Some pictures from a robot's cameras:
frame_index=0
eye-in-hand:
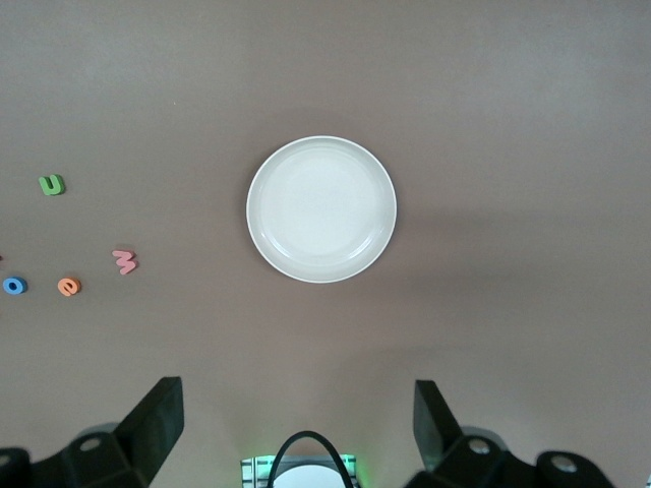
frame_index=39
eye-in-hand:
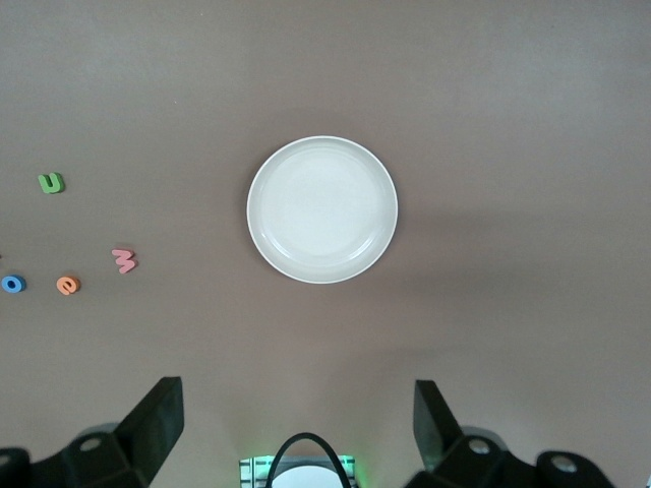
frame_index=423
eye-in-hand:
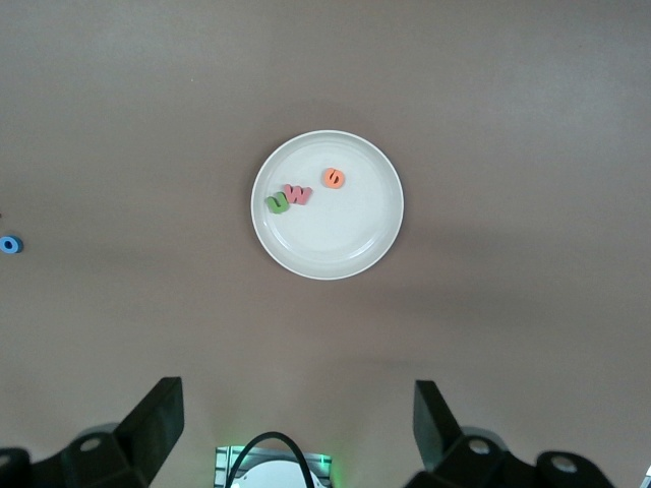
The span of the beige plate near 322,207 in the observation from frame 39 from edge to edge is 20.0 cm.
